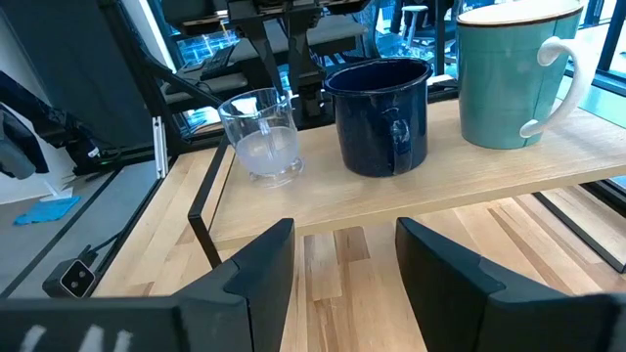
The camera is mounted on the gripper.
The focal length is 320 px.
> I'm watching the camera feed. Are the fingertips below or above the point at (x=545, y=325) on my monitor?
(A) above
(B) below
(A)
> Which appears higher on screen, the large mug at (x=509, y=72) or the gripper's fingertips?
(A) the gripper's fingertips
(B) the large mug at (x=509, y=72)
(B)
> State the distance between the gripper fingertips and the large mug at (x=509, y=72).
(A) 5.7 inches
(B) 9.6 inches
(B)
